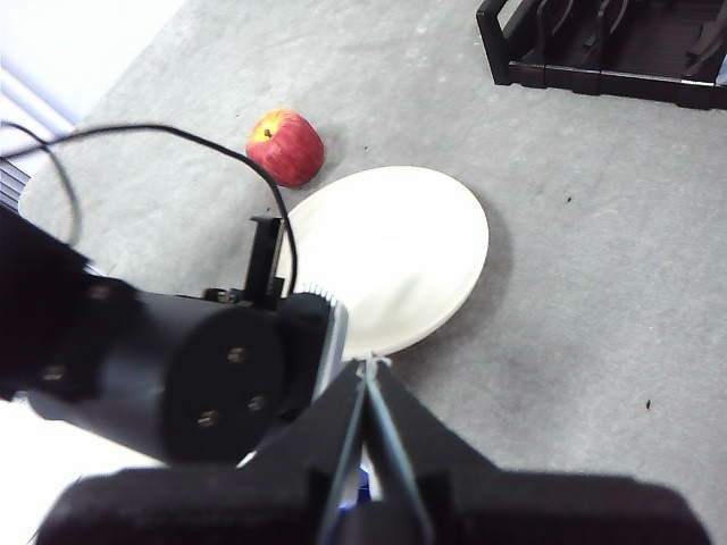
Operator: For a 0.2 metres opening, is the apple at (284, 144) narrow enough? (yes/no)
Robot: yes
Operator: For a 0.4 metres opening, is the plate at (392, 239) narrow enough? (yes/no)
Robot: yes
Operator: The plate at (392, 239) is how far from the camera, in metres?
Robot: 0.458 metres.
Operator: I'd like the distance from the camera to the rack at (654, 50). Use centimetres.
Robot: I'd estimate 43.1 centimetres.
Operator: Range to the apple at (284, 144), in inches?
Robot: Its depth is about 19.5 inches.
